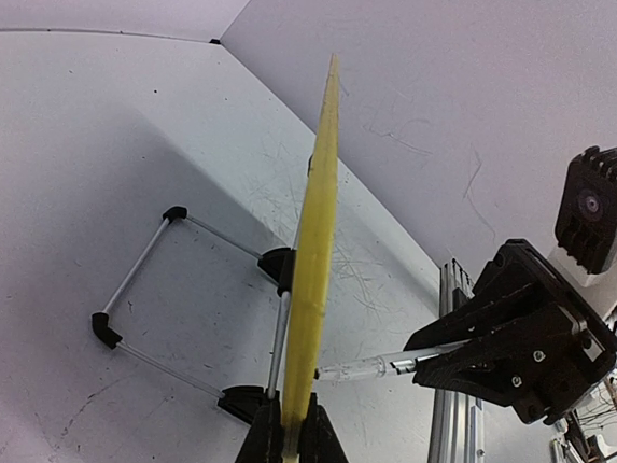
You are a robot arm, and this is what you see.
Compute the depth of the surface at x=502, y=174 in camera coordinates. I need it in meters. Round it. 0.69
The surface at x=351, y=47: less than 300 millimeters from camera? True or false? false
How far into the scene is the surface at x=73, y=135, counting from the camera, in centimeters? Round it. 29
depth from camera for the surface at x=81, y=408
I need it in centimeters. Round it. 17
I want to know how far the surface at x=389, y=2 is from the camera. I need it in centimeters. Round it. 64
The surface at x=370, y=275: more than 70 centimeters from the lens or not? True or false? false
